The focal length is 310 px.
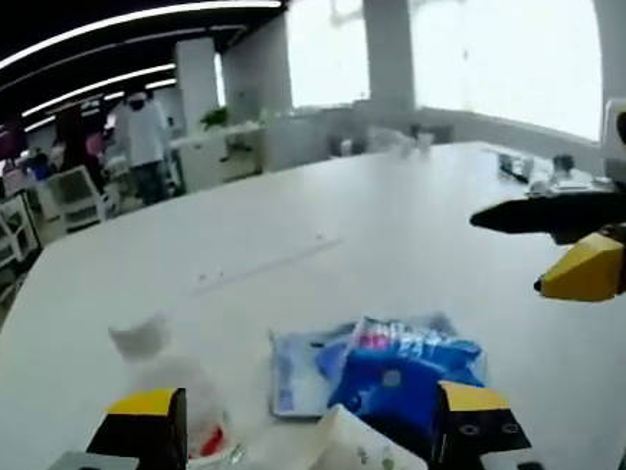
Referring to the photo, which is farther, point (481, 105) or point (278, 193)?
point (481, 105)

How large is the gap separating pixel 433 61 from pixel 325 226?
2639 millimetres

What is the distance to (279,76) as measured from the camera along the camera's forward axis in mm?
4442

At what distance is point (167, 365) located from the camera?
14.3cm

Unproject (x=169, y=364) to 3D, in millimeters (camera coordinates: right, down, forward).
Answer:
(-79, 70, 144)

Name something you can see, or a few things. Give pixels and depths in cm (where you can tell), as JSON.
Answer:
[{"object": "blue packet", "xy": [405, 358], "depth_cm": 24.4}, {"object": "white table", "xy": [413, 229], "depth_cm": 60.0}, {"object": "thin white strip", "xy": [261, 262], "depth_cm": 52.6}, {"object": "clear water bottle", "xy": [210, 429]}, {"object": "paper cup", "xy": [363, 463], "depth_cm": 14.5}]

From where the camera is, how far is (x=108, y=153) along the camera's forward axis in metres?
2.604

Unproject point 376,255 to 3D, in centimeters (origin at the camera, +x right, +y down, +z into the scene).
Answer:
(10.9, 3.4, 51.8)

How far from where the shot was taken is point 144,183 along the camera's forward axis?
2.446 meters

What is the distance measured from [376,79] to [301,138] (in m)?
1.419

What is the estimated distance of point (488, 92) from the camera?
2.075 metres

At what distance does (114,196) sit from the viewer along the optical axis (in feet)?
7.508

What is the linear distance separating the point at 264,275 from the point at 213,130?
3291mm

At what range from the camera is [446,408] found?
0.255 feet

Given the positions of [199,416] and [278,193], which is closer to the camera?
[199,416]

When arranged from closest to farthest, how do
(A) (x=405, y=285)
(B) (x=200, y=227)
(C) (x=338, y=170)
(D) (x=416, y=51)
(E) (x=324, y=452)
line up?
(E) (x=324, y=452)
(A) (x=405, y=285)
(B) (x=200, y=227)
(C) (x=338, y=170)
(D) (x=416, y=51)

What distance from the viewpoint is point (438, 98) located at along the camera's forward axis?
8.202 feet

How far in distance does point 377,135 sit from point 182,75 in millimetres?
4327
